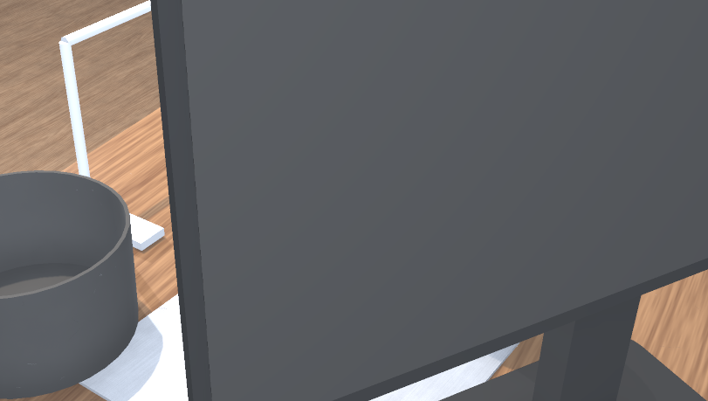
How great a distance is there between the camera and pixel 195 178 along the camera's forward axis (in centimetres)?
38.8

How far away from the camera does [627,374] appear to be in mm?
725

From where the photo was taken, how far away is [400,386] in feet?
1.715

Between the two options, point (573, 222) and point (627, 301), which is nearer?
point (573, 222)

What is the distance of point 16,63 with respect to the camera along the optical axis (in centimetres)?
275.7

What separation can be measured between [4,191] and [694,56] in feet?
1.812

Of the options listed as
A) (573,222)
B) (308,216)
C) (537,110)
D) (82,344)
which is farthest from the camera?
(82,344)

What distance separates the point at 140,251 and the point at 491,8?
527mm

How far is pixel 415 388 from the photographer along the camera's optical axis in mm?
721

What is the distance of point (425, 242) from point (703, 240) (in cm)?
22.5

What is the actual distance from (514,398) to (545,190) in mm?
250

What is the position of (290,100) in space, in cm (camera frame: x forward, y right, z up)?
(39.2, -2.6, 4.1)

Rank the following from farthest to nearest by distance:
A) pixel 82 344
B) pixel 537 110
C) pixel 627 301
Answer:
pixel 82 344
pixel 627 301
pixel 537 110

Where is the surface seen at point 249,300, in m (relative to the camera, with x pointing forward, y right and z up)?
(0.436, -0.048, -0.046)

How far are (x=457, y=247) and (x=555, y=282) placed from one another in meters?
0.088

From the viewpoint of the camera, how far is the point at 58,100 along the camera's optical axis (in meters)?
2.571

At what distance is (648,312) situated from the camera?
31.83 inches

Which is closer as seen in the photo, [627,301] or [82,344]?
[627,301]

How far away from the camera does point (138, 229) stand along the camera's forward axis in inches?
34.33

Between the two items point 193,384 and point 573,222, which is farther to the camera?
point 573,222

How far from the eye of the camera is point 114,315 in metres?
0.721

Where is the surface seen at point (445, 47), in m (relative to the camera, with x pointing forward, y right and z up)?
(0.419, 0.040, 0.067)

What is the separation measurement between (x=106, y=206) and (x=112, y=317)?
0.107 metres
